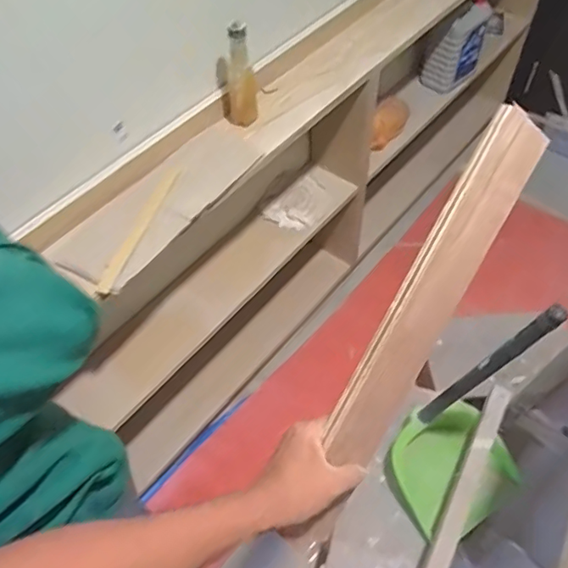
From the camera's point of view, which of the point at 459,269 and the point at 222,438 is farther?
the point at 222,438

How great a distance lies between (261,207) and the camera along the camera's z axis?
1.462 meters

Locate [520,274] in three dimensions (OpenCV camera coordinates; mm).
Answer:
(756, -31, 1708)

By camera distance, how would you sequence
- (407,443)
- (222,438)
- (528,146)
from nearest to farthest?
(528,146) → (407,443) → (222,438)

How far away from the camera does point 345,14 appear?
1188 mm

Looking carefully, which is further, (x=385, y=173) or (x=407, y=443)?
(x=385, y=173)

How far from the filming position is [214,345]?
164.2cm

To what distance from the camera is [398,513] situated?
3.978 ft

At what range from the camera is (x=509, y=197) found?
0.510 metres

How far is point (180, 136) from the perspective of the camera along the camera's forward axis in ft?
3.295

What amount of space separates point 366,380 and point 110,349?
0.818m

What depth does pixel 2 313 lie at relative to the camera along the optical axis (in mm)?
373

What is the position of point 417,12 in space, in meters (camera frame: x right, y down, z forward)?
(0.307, -0.625, 1.227)

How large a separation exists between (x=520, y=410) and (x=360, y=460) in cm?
76.9

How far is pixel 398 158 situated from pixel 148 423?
1266mm

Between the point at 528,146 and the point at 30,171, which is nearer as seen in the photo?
the point at 528,146

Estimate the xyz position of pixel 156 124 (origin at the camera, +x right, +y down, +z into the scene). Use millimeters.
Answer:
(-231, -289, 965)

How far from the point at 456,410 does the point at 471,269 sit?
0.849m

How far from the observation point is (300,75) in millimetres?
1143

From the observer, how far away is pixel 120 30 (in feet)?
2.640

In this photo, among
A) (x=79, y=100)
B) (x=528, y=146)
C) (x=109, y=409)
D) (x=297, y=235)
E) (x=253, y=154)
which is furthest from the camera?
(x=297, y=235)

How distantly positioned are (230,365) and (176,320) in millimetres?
410

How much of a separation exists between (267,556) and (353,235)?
0.953m
